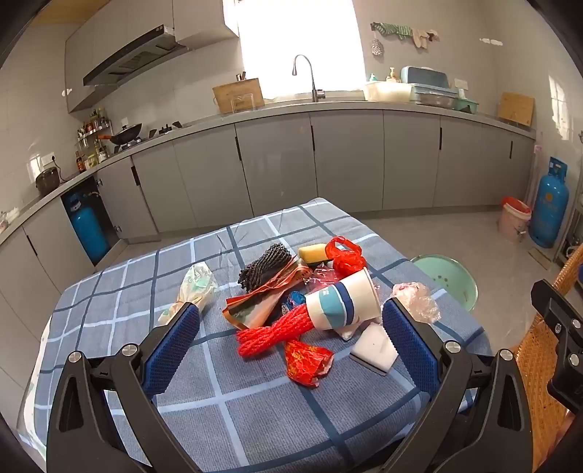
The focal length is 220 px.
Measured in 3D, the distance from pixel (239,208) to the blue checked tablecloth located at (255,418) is 4 ft.
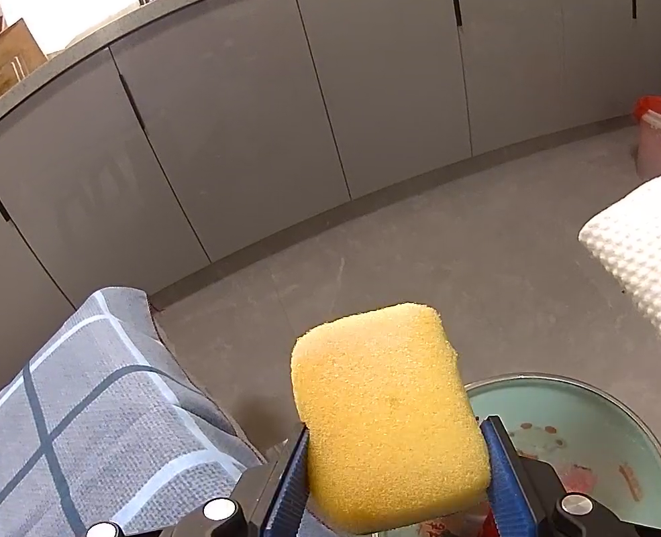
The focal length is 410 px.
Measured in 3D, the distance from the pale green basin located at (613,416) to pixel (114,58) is 3 ft.
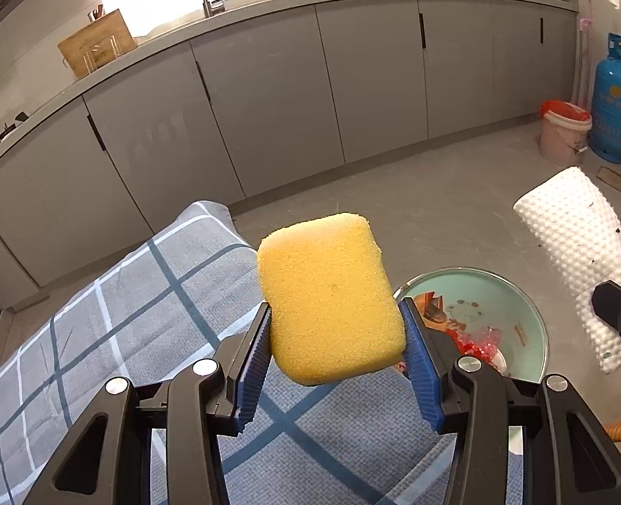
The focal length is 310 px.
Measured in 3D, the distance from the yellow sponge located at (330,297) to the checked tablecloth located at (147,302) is 1 ft.
